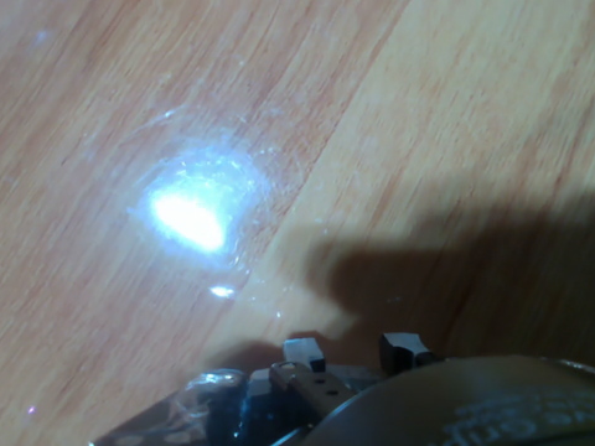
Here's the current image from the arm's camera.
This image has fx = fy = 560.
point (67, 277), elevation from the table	0.000 metres.
